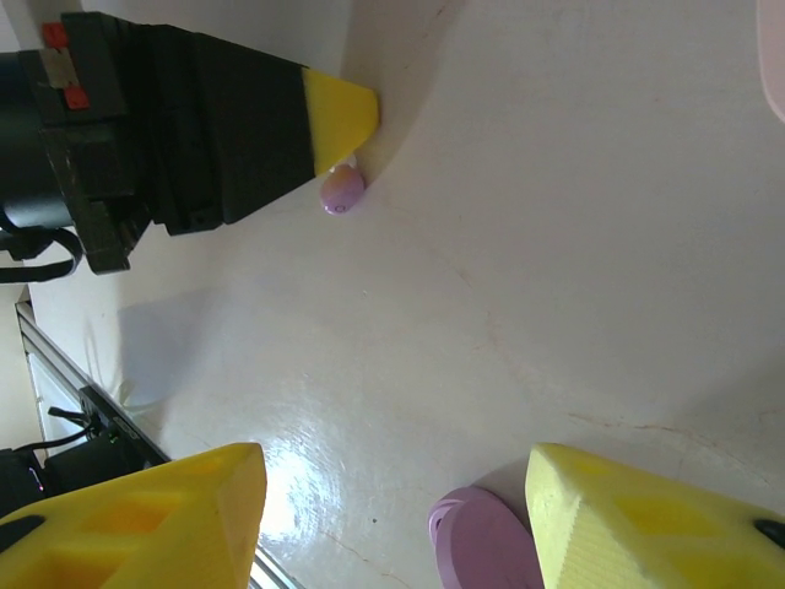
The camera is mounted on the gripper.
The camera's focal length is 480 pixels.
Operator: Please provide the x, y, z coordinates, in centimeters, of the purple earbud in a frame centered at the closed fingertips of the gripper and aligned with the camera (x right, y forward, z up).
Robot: [-2.1, 10.5, 7.7]
